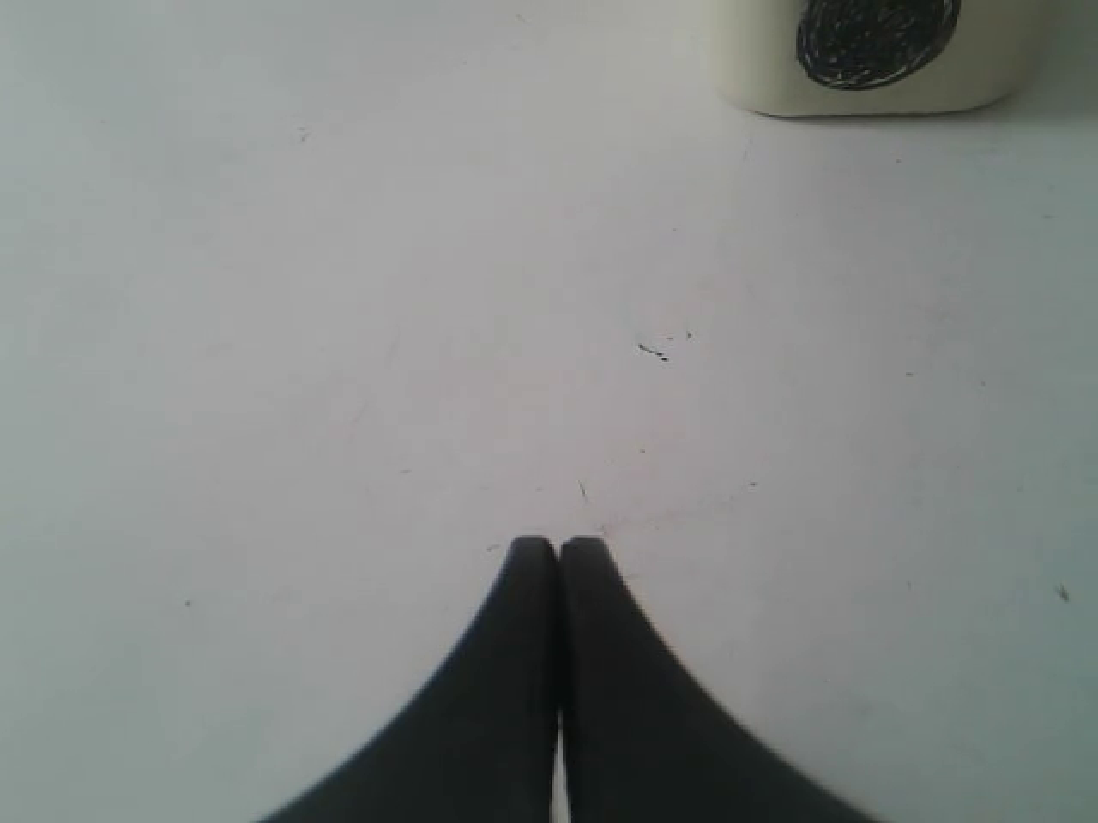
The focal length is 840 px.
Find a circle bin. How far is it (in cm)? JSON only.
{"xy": [874, 54], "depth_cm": 38.4}
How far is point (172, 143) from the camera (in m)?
0.476
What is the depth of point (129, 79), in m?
0.539
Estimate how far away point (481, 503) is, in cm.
28.1
